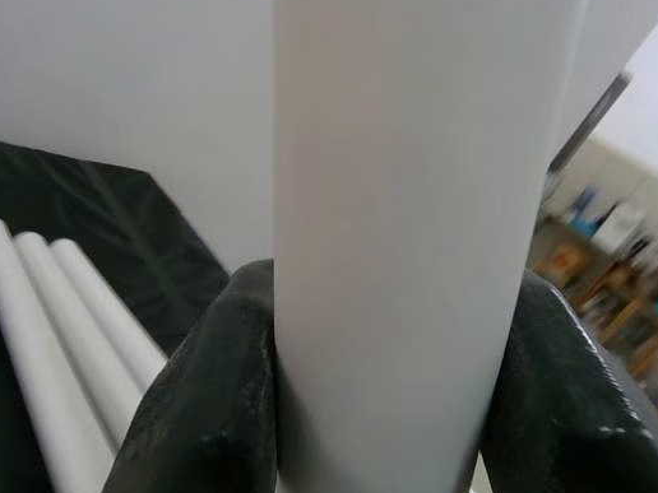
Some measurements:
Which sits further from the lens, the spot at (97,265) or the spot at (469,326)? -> Seen from the camera, of the spot at (469,326) and the spot at (97,265) the further one is the spot at (97,265).
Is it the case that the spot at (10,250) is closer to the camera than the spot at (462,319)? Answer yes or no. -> no
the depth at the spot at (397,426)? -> Looking through the camera, the spot at (397,426) is about 6.5 centimeters away.
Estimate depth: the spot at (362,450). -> The depth of the spot at (362,450) is 6.6 centimeters.
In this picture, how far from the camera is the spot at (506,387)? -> From where the picture was taken, the spot at (506,387) is about 6.7 centimeters away.
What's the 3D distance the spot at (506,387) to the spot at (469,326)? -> Going straight from the spot at (506,387) to the spot at (469,326) covers 1.2 centimeters.
